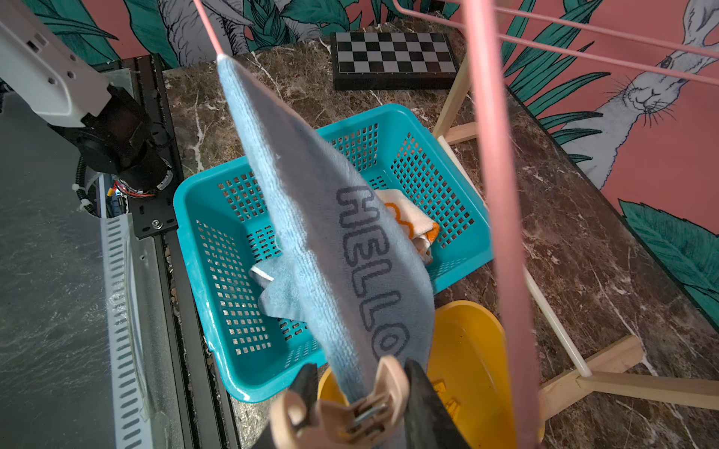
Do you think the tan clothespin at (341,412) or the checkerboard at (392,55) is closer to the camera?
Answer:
tan clothespin
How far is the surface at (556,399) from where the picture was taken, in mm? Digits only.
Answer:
329
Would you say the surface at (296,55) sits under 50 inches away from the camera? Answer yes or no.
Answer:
Yes.
